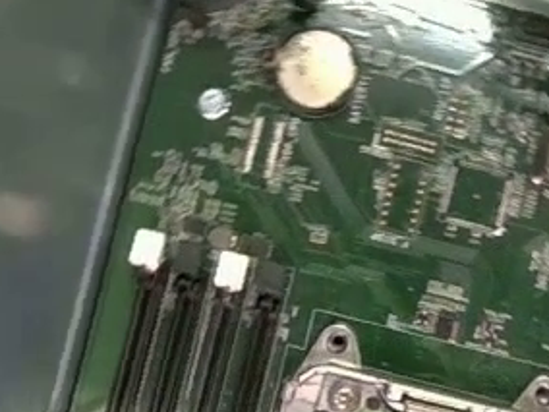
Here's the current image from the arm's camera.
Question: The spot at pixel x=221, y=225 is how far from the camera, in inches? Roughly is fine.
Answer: 8 inches

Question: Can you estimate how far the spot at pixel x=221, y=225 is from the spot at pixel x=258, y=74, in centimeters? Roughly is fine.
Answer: 4 centimeters

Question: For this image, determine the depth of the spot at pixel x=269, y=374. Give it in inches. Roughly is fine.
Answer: 8 inches

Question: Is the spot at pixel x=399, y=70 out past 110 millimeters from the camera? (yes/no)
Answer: yes

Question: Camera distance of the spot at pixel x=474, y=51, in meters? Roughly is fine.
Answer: 0.20 meters

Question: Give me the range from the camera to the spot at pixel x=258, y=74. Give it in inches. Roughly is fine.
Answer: 8 inches

